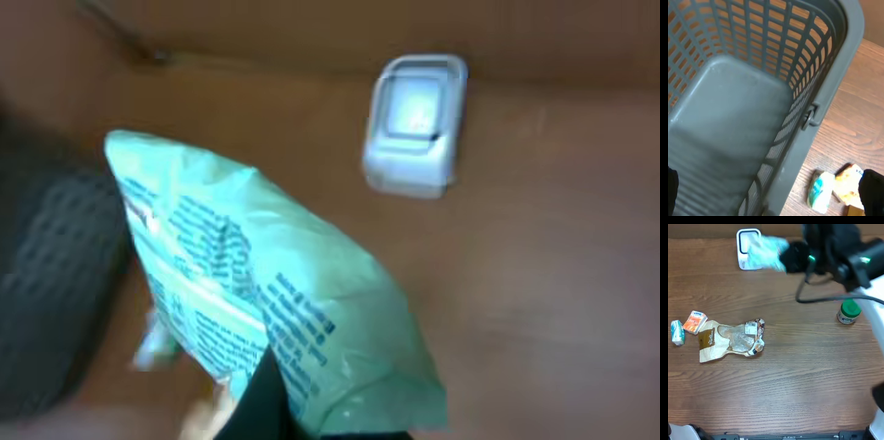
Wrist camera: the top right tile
Q1. The grey basket seen at 723,120 closer than 20 centimetres to the fingertips?
a) No
b) Yes
A1. a

